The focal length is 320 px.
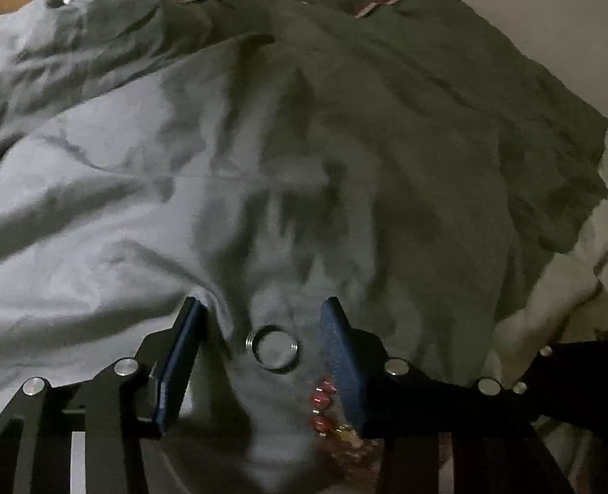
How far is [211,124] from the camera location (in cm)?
19.7

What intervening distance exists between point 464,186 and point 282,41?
0.279 m

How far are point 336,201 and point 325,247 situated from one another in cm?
3.5

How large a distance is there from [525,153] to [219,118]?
0.959 feet

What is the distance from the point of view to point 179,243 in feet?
0.425

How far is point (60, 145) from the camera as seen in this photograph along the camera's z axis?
144 mm

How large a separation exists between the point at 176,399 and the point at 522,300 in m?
0.183

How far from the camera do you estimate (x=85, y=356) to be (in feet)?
0.341

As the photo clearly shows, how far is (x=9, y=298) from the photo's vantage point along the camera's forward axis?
0.342 feet

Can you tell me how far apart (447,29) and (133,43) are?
0.512 m

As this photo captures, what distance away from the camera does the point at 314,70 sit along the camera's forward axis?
0.266 metres

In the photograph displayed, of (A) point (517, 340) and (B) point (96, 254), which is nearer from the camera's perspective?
(B) point (96, 254)

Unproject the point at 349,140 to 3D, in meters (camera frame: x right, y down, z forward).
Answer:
(0.036, -0.080, 0.234)

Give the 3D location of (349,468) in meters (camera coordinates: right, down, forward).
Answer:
(0.023, 0.095, 0.113)

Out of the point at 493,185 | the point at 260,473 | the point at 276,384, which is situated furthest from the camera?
the point at 493,185

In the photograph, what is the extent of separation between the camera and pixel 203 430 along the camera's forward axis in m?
0.106

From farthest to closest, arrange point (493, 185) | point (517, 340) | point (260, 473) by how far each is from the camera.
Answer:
point (493, 185) → point (517, 340) → point (260, 473)

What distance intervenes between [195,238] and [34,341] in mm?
88

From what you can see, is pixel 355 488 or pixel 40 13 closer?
pixel 355 488

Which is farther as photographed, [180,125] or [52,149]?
[180,125]

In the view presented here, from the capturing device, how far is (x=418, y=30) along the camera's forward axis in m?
0.417

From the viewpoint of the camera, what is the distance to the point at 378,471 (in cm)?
11.4

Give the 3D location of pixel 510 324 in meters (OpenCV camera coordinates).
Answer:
(0.118, 0.044, 0.151)
